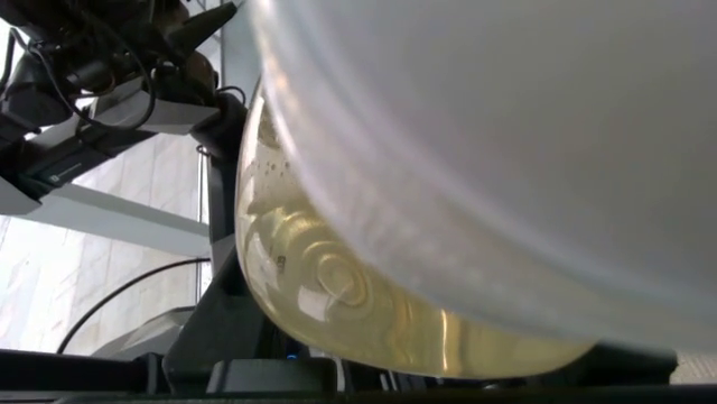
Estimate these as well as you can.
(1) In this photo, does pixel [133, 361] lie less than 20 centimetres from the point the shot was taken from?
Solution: no
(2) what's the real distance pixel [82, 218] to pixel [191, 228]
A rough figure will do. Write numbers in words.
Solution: forty-one centimetres
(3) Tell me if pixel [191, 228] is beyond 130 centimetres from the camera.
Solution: yes
